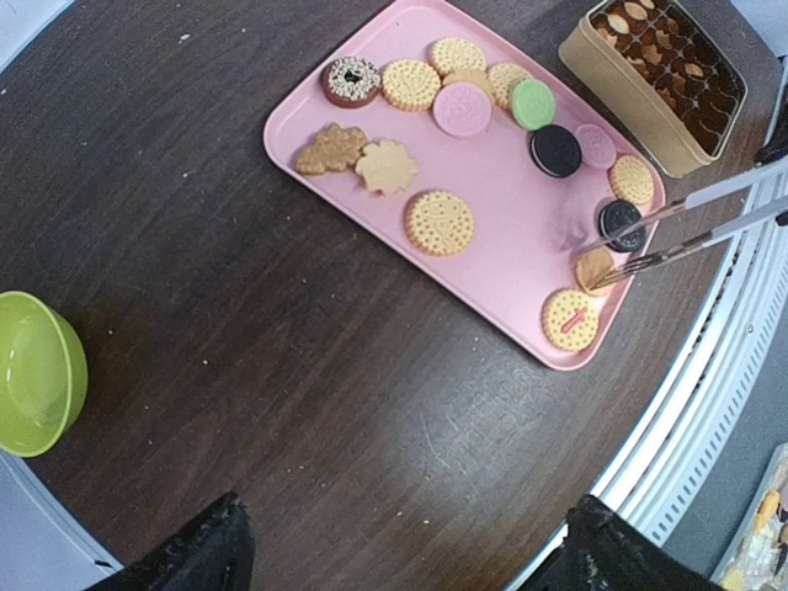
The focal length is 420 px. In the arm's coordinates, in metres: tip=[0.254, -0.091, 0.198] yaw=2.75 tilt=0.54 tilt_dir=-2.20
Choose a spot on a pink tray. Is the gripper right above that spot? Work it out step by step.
Pink tray: pixel (534, 218)
Going straight down, the gripper lands at: (369, 412)
Error right in the picture ≈ 0.128 m
Error up in the picture ≈ 0.146 m
Picture right, in the arm's axes = (cos(yaw), sin(yaw)) = (cos(2.75), sin(2.75)) = (-0.924, 0.382)
Picture up, in the arm's axes = (-sin(yaw), cos(yaw)) = (-0.382, -0.924)
Move = error right × picture right + error up × picture up = 0.128 × (-0.924, 0.382) + 0.146 × (-0.382, -0.924) = (-0.174, -0.086) m
New position = tip + move = (0.254, -0.091) + (-0.174, -0.086) = (0.080, -0.177) m
Length of the move = √((-0.174)² + (-0.086)²) = 0.194 m
Lined up (within 0.02 m)? 0.194 ≥ 0.02, so no
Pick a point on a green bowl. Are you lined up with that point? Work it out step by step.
Green bowl: pixel (42, 356)
Going straight down, the gripper lands at: (369, 412)
Error right in the picture ≈ -0.262 m
Error up in the picture ≈ 0.028 m
Picture right, in the arm's axes = (cos(yaw), sin(yaw)) = (cos(2.75), sin(2.75)) = (-0.924, 0.382)
Picture up, in the arm's axes = (-sin(yaw), cos(yaw)) = (-0.382, -0.924)
Move = error right × picture right + error up × picture up = -0.262 × (-0.924, 0.382) + 0.028 × (-0.382, -0.924) = (0.231, -0.126) m
New position = tip + move = (0.254, -0.091) + (0.231, -0.126) = (0.485, -0.217) m
Length of the move = √(0.231² + (-0.126)²) = 0.263 m
Lined up (within 0.02 m)? 0.263 ≥ 0.02, so no
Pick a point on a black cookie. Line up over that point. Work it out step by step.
Black cookie: pixel (557, 153)
Going straight down, the gripper lands at: (369, 412)
Error right in the picture ≈ 0.149 m
Error up in the picture ≈ 0.202 m
Picture right, in the arm's axes = (cos(yaw), sin(yaw)) = (cos(2.75), sin(2.75)) = (-0.924, 0.382)
Picture up, in the arm's axes = (-sin(yaw), cos(yaw)) = (-0.382, -0.924)
Move = error right × picture right + error up × picture up = 0.149 × (-0.924, 0.382) + 0.202 × (-0.382, -0.924) = (-0.215, -0.130) m
New position = tip + move = (0.254, -0.091) + (-0.215, -0.130) = (0.039, -0.221) m
Length of the move = √((-0.215)² + (-0.130)²) = 0.251 m
Lined up to begin with (within 0.02 m)? 0.251 ≥ 0.02, so no
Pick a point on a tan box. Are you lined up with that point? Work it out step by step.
Tan box: pixel (638, 52)
Going straight down, the gripper lands at: (369, 412)
Error right in the picture ≈ 0.244 m
Error up in the picture ≈ 0.320 m
Picture right, in the arm's axes = (cos(yaw), sin(yaw)) = (cos(2.75), sin(2.75)) = (-0.924, 0.382)
Picture up, in the arm's axes = (-sin(yaw), cos(yaw)) = (-0.382, -0.924)
Move = error right × picture right + error up × picture up = 0.244 × (-0.924, 0.382) + 0.320 × (-0.382, -0.924) = (-0.348, -0.202) m
New position = tip + move = (0.254, -0.091) + (-0.348, -0.202) = (-0.094, -0.293) m
Length of the move = √((-0.348)² + (-0.202)²) = 0.402 m
Lined up (within 0.02 m)? 0.402 ≥ 0.02, so no
